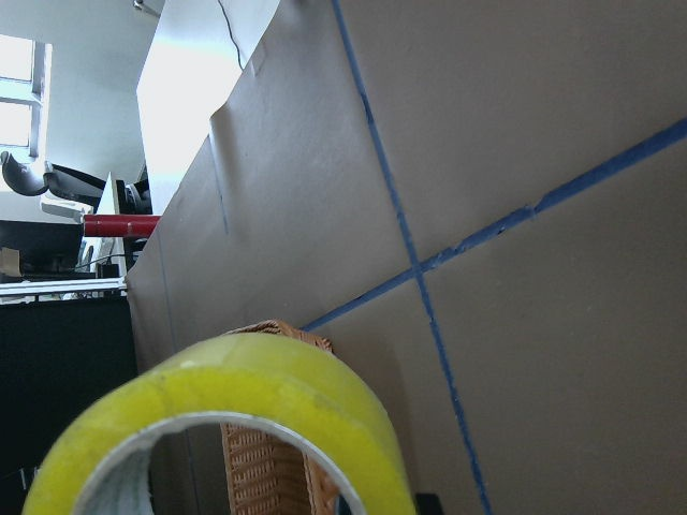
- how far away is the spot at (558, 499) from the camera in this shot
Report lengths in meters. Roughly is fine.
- 0.34 m
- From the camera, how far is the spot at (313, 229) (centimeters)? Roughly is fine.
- 59 cm
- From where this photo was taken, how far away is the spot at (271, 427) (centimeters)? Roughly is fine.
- 11 cm
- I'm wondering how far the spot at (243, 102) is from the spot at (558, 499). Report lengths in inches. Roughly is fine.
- 25 in
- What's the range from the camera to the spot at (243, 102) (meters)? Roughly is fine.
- 0.75 m
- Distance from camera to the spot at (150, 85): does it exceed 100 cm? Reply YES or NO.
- YES
